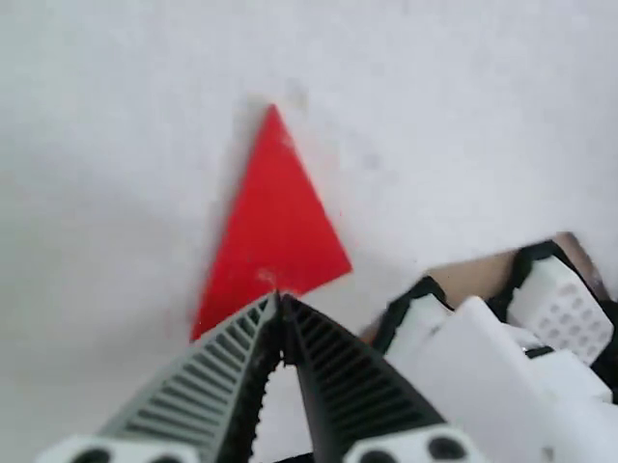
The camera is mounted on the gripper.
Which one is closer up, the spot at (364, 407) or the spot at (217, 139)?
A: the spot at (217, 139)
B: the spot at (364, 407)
B

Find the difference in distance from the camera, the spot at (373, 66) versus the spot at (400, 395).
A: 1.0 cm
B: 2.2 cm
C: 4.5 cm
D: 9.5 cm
C

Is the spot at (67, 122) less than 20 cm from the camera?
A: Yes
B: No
A

